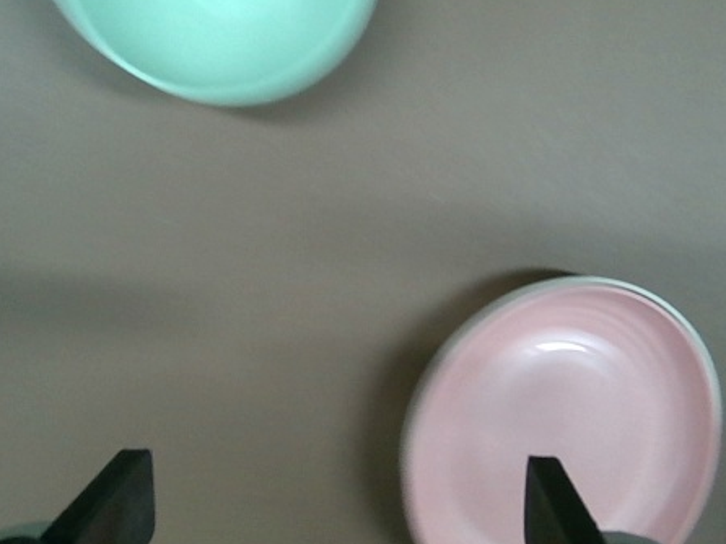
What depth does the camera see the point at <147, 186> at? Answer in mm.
about 320 millimetres

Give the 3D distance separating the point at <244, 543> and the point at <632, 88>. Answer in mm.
about 342 millimetres

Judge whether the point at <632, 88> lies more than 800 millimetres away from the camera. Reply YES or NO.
NO

